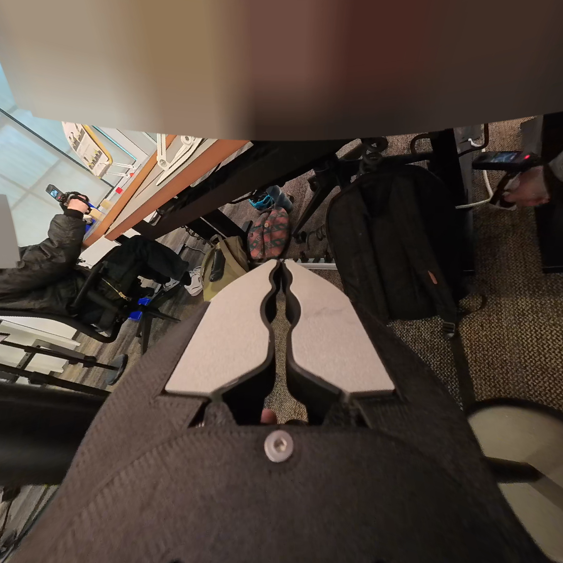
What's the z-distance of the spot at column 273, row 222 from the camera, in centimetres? The camera is 130.9 cm from the spot at column 273, row 222.
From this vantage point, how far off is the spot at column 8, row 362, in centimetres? 280.5 cm.
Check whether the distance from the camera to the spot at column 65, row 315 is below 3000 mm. Yes.
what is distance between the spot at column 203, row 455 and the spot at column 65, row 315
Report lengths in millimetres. I get 1635 mm.
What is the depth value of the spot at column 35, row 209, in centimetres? It's 334.3 cm away.
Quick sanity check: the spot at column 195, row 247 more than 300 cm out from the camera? No.
